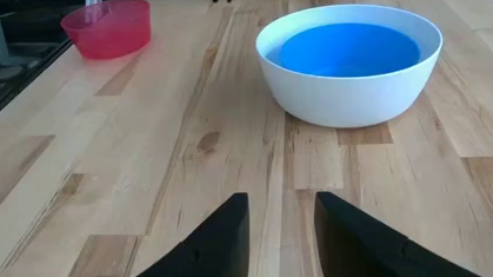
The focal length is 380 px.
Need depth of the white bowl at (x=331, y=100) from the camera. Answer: approximately 29.9 cm
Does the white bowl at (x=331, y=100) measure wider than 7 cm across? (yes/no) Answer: yes
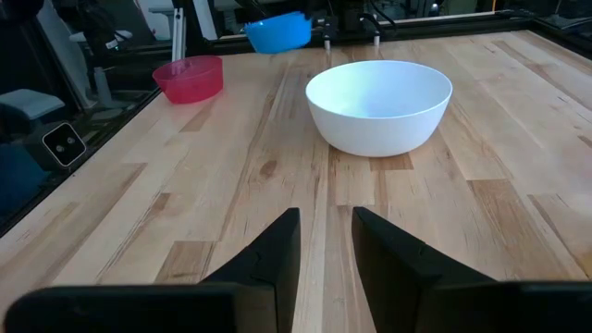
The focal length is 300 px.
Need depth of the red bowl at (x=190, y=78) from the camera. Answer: approximately 48.1 cm
